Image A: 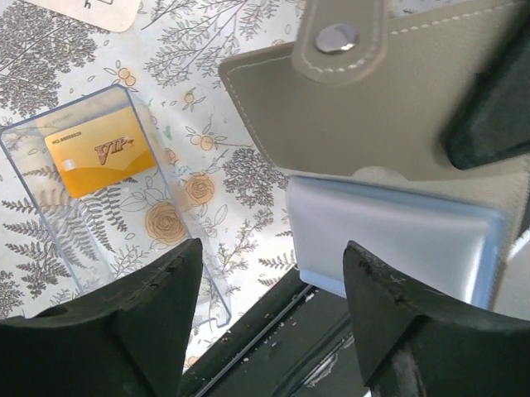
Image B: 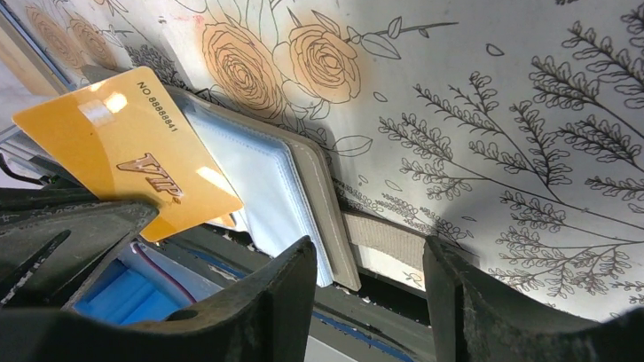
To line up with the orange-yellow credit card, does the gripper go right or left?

left

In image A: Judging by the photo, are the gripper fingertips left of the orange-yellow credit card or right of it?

right

